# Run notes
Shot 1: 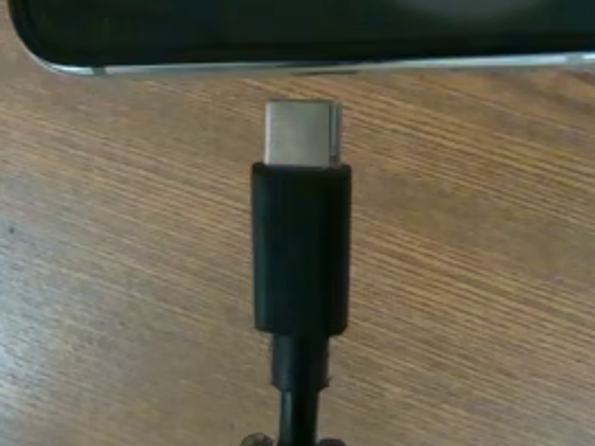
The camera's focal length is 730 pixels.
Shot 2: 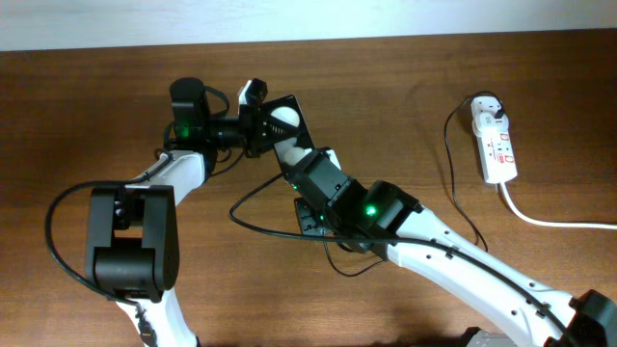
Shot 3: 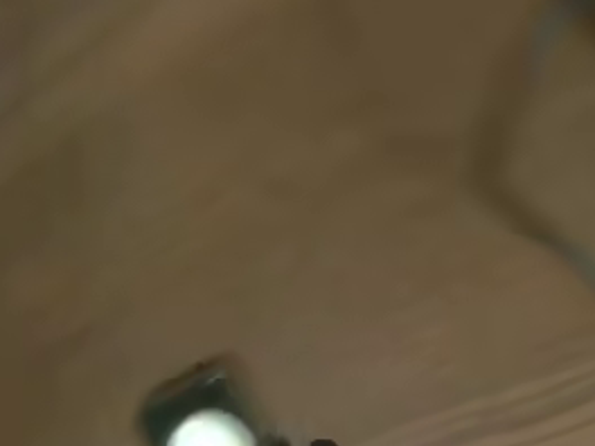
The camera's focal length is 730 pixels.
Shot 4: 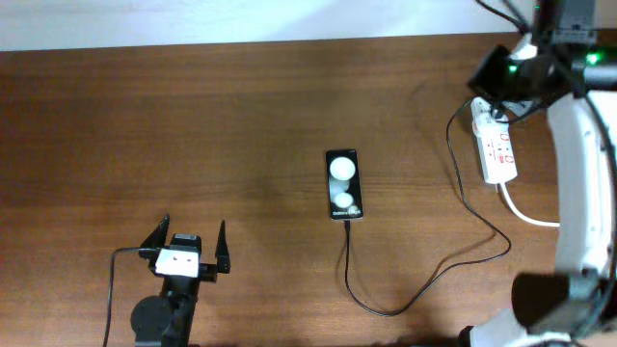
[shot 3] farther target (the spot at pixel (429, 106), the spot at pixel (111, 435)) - the spot at pixel (111, 435)
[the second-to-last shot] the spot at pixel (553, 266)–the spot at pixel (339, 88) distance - 14 cm
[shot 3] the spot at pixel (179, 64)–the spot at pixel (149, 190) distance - 8 cm
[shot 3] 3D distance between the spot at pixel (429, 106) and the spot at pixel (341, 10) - 7 cm
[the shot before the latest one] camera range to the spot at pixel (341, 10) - 39 cm
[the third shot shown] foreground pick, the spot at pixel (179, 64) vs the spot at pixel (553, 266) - the spot at pixel (553, 266)
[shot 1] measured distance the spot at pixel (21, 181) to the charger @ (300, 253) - 24 cm
